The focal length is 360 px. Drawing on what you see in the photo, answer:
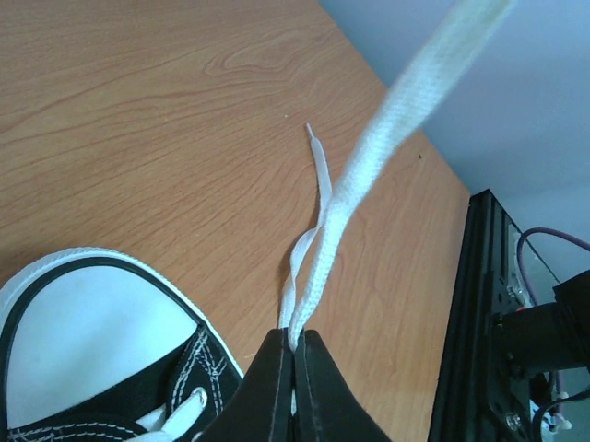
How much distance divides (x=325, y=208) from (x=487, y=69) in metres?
0.399

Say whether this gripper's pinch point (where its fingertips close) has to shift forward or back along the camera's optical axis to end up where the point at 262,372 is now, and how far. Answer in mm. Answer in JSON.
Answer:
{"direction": "back", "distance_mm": 25}

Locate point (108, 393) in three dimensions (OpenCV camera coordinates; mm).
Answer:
(-62, 58, 122)

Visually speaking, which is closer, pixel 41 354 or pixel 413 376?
pixel 41 354

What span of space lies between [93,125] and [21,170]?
0.049 m

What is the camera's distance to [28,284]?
4.77 inches

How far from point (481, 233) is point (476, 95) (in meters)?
0.214

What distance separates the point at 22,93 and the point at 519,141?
0.619 m

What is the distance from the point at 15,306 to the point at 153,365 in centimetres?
5.0

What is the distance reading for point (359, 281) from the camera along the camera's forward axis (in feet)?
0.960

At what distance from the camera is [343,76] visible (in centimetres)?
45.8

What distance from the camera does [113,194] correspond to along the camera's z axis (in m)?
0.195

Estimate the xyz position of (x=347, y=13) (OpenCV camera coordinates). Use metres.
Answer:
(0.089, -0.337, 0.575)

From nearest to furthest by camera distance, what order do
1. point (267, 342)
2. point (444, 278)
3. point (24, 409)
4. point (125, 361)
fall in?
point (267, 342)
point (24, 409)
point (125, 361)
point (444, 278)

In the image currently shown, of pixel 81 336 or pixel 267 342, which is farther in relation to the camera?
pixel 81 336

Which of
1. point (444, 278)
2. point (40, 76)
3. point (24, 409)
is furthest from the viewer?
point (444, 278)

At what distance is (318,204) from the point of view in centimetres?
30.4

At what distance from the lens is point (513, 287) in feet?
1.539

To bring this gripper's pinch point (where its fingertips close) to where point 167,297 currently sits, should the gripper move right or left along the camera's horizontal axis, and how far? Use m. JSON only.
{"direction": "left", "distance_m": 0.054}

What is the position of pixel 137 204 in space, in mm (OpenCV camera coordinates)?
(-86, -10, 201)

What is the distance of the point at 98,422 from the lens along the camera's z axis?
112 millimetres

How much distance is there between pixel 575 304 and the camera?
319mm

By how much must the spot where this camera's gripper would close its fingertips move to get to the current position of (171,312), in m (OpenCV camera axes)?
(-0.051, 0.003, 0.055)

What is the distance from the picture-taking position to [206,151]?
25.2 cm

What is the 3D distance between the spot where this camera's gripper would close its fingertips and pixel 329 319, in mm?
164

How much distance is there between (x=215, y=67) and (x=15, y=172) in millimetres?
183

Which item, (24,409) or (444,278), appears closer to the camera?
(24,409)
